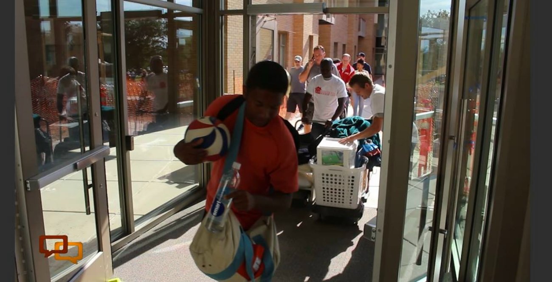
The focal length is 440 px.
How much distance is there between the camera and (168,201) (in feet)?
17.3

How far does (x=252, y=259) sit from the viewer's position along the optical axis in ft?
6.61

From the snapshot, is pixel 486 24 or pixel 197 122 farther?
pixel 486 24

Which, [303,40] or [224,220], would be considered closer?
[224,220]

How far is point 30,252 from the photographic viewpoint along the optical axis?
2.34m

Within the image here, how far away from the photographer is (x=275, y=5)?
5.33 m

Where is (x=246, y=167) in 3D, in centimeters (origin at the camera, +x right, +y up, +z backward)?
(-14, -13, -206)

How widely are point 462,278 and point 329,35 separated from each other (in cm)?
1890

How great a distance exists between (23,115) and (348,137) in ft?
9.81

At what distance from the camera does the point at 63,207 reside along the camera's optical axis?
3.14m

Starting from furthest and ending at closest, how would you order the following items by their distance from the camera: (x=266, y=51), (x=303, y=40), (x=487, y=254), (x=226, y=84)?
(x=303, y=40) → (x=266, y=51) → (x=226, y=84) → (x=487, y=254)

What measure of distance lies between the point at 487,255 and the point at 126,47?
3652 mm

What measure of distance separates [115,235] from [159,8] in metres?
2.43

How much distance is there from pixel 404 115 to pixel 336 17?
2017 cm

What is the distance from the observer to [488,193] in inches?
74.3

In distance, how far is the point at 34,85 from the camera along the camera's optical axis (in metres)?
2.70

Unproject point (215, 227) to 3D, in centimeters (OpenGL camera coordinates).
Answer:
(-27, -38, -194)

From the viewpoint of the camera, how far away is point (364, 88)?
15.1 feet

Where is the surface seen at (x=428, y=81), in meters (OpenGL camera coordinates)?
(0.93, 0.36, -2.67)

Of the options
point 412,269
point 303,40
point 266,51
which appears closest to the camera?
point 412,269

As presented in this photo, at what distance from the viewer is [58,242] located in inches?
111

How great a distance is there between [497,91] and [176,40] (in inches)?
152
